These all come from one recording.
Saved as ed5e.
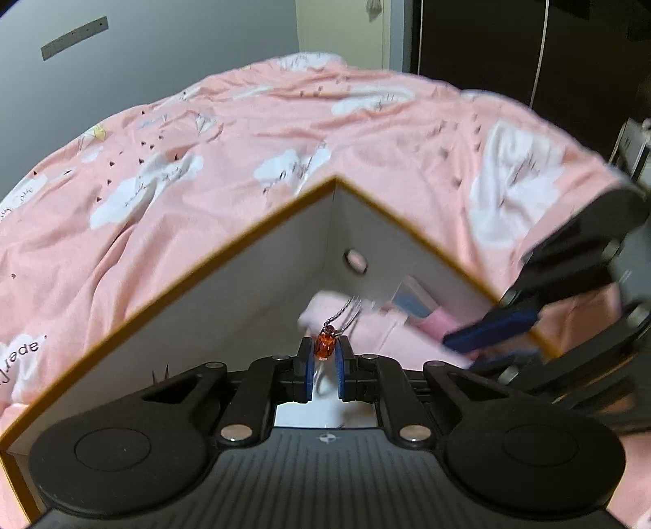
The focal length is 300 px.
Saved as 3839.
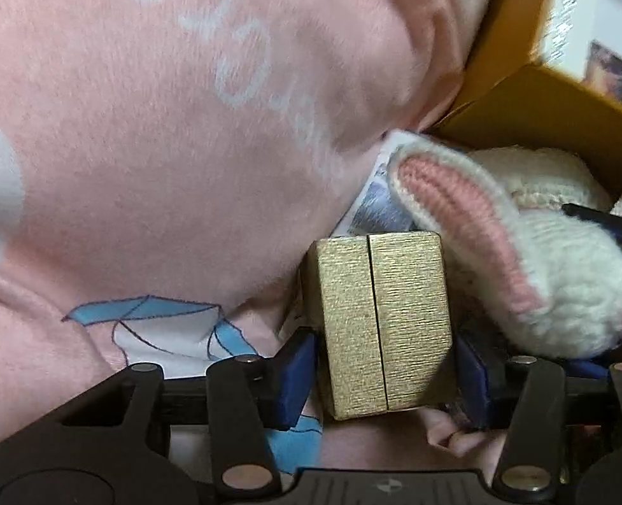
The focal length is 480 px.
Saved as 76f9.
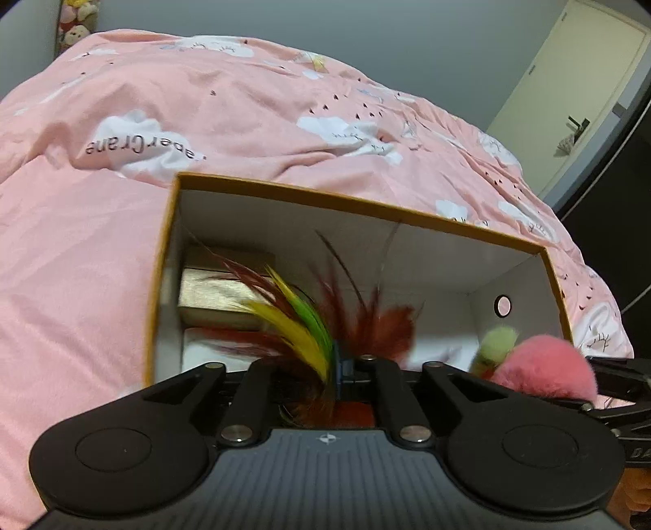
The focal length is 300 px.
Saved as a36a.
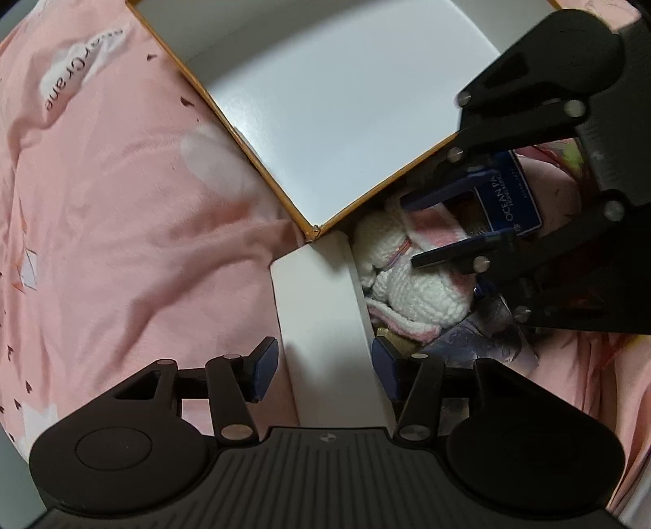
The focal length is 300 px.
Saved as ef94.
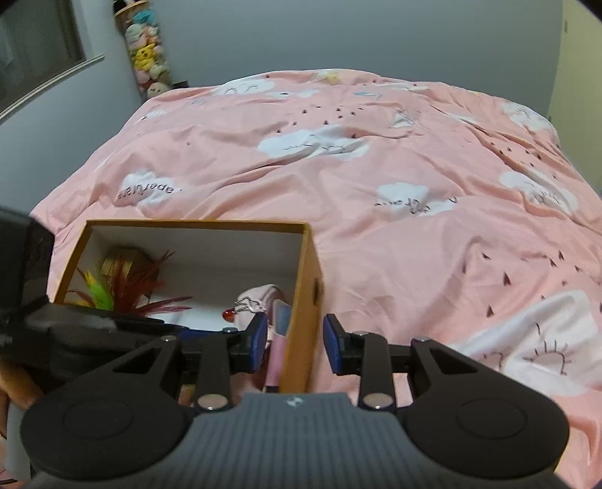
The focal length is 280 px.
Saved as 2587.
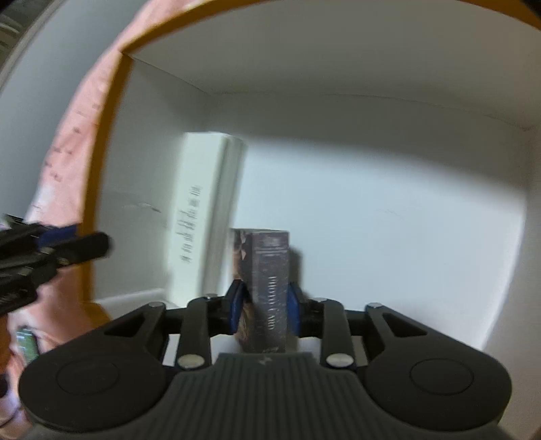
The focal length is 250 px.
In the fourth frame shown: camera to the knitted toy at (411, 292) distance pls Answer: ~18.1 centimeters
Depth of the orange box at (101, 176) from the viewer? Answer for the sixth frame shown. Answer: ~14.1 centimeters
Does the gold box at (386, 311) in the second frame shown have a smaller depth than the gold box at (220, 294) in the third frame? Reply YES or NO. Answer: YES
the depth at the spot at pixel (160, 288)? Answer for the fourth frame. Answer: ~15.0 centimeters
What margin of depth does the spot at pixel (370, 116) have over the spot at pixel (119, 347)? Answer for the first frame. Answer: ~43.6 centimeters
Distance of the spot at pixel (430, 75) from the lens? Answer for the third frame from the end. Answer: ~22.3 centimeters
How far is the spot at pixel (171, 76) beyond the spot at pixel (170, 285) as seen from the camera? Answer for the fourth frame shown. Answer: ~3.6 centimeters
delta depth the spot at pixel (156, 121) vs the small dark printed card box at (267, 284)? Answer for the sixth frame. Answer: ~4.0 centimeters
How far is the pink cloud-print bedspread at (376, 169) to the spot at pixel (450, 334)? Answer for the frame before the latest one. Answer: ~35.3 centimeters
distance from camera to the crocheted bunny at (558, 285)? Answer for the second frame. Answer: ~12.7 centimeters
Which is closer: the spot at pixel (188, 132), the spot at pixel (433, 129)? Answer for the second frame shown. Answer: the spot at pixel (188, 132)
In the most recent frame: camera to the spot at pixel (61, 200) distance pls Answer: ~33.4 centimeters
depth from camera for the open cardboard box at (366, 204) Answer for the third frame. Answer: ~16.6 centimeters
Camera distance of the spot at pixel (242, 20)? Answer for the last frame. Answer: ~10.3 centimeters
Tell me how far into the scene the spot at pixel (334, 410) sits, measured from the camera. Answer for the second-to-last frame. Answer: ~5.2 centimeters
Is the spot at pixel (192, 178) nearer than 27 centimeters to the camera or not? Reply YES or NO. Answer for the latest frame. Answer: YES
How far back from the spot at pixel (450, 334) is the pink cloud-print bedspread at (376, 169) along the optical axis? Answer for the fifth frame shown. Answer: ~25.7 centimeters
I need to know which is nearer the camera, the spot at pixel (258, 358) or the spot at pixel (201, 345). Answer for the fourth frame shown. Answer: the spot at pixel (258, 358)
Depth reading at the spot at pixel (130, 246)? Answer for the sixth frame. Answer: ~17.2 centimeters
